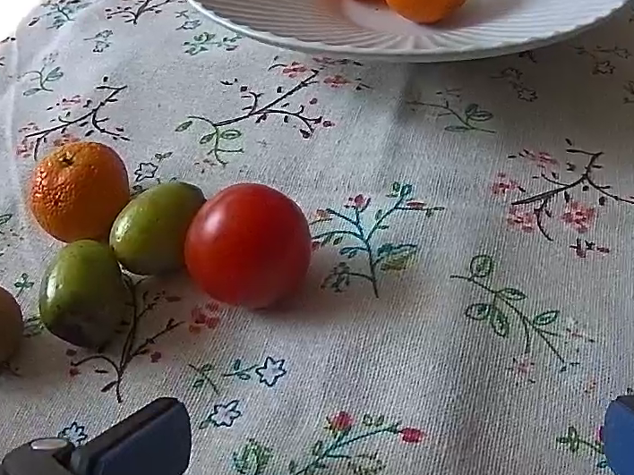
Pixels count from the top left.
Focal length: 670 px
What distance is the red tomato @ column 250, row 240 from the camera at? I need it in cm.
17.5
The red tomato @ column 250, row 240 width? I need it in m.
0.035
